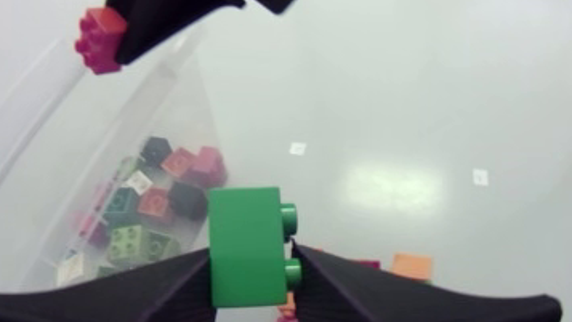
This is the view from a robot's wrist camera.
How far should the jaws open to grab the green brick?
1.9 cm.

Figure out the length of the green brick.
3.0 cm.

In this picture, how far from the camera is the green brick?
8.8 cm.

